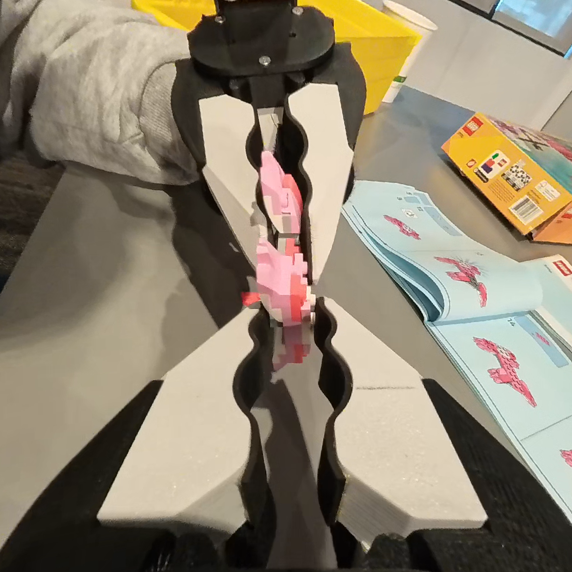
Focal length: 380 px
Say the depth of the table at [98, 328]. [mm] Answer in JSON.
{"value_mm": 199}
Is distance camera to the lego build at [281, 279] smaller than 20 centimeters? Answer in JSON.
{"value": true}
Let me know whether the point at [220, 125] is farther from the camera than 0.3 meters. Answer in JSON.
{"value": false}
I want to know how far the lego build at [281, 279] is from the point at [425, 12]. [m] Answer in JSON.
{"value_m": 3.232}
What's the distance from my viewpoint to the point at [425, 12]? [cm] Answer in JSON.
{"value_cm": 270.3}
